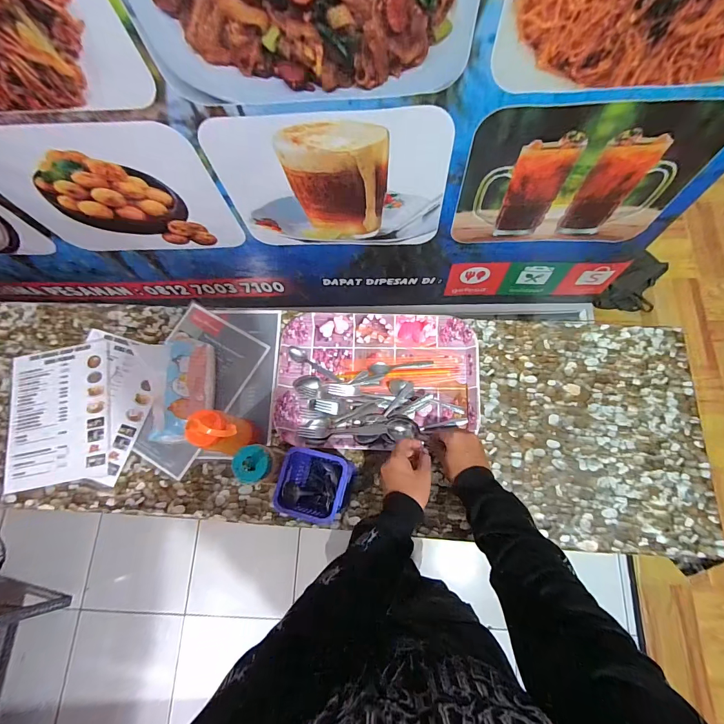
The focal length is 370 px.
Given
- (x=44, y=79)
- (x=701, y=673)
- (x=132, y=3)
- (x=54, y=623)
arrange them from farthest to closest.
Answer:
1. (x=54, y=623)
2. (x=701, y=673)
3. (x=44, y=79)
4. (x=132, y=3)

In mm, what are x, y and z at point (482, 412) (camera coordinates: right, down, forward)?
(249, 107, 734)

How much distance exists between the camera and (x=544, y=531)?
0.65 m

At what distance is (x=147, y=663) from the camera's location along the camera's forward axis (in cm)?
131.1

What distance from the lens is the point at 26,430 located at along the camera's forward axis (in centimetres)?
78.7

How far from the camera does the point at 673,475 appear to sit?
661 mm

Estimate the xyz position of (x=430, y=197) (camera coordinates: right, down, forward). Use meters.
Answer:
(0.183, -0.428, 0.982)

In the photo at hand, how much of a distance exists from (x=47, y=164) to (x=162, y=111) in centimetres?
36.4

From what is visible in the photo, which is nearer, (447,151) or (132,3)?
(132,3)

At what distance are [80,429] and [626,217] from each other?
1.46 metres

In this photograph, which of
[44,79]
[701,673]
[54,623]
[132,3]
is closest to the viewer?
[132,3]

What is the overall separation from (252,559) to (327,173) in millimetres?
1361

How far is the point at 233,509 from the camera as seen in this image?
71.2 cm

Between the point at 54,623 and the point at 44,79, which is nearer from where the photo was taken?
the point at 44,79

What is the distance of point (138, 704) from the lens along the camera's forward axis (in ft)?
4.15

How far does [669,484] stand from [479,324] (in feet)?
1.55

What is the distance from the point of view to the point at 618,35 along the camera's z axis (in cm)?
62.9

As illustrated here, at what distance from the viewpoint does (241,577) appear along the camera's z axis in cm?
138.4

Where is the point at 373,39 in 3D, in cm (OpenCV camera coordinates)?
(2.3, -54.7, 65.9)

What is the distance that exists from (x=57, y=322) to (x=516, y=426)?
104.6 centimetres

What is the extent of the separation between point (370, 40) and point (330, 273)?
73.7 cm

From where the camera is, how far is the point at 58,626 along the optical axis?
131.1cm

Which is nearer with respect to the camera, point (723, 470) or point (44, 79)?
point (44, 79)
